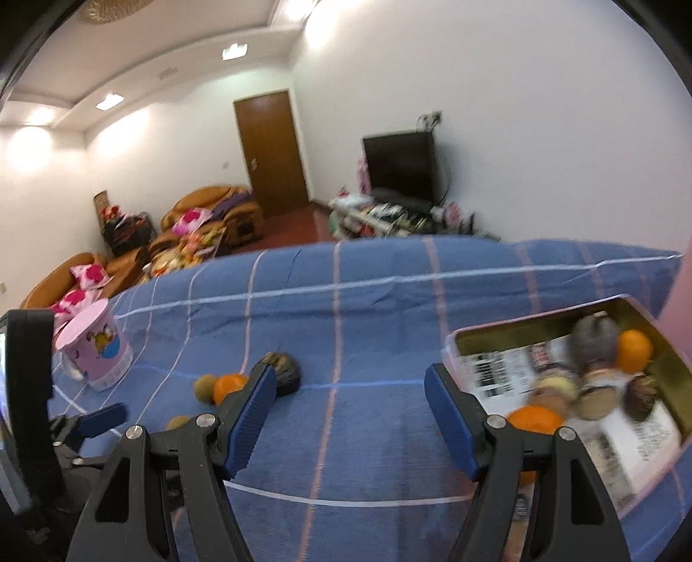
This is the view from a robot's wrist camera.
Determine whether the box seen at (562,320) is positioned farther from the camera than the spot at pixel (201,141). No.
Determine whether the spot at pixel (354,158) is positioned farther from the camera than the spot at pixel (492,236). Yes.
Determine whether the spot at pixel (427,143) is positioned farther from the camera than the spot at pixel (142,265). No.
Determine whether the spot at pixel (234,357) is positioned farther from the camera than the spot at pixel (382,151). No.
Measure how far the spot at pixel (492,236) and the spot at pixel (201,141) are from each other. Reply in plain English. Around 4.04 m, point to point.
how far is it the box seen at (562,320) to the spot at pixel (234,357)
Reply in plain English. Straight line: 0.29 m.
